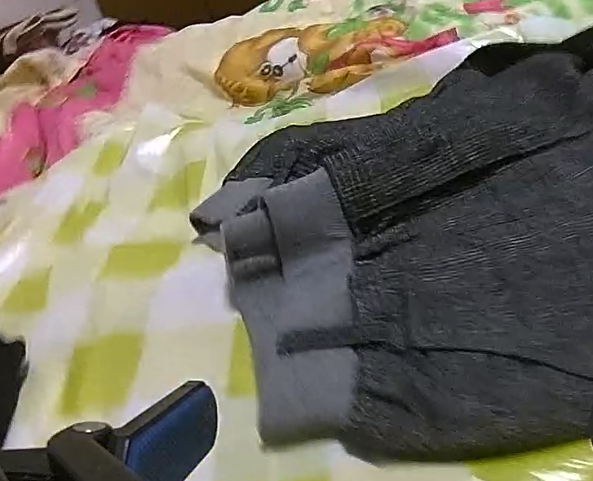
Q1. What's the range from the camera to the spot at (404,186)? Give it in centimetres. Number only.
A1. 33

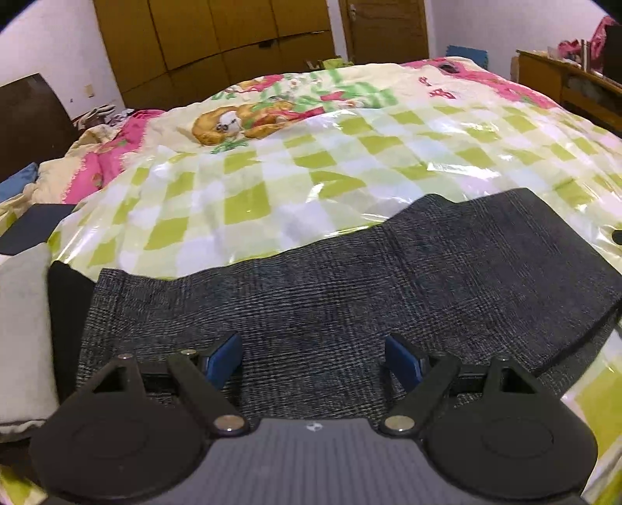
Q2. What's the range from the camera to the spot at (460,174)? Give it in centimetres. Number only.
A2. 32

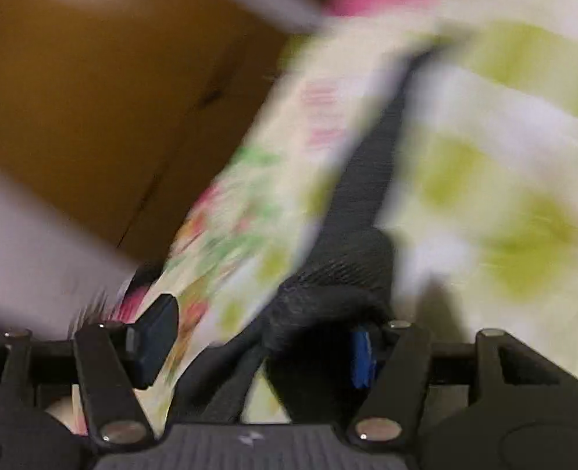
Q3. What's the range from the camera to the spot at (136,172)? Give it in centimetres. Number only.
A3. 235

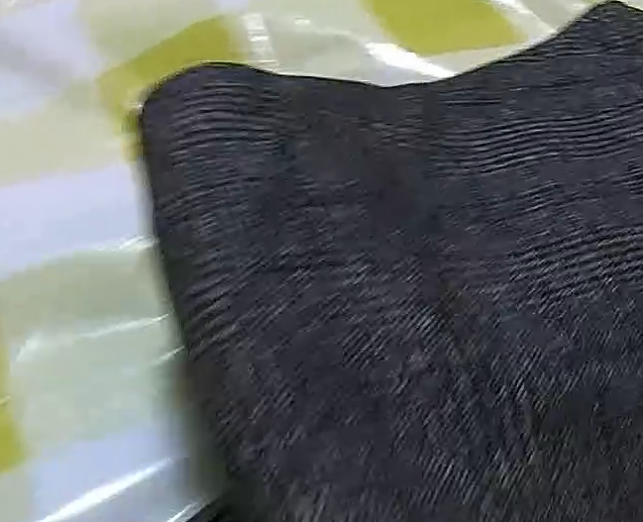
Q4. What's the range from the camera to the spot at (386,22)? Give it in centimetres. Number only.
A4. 30

